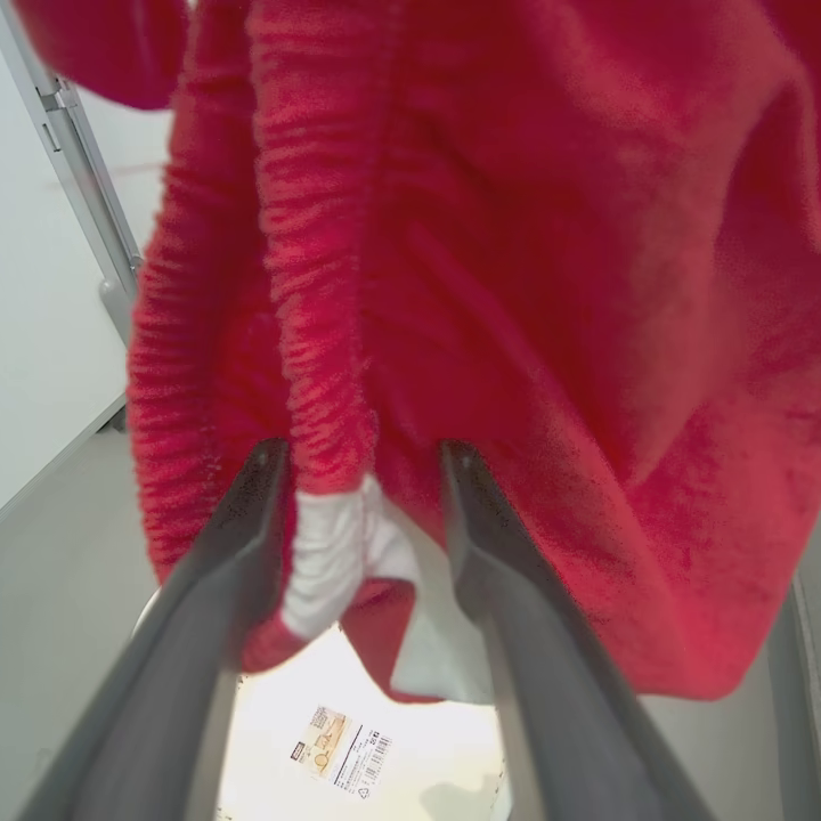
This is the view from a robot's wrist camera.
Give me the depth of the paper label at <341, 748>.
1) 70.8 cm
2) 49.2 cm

2

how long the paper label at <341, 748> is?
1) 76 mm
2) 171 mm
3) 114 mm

1

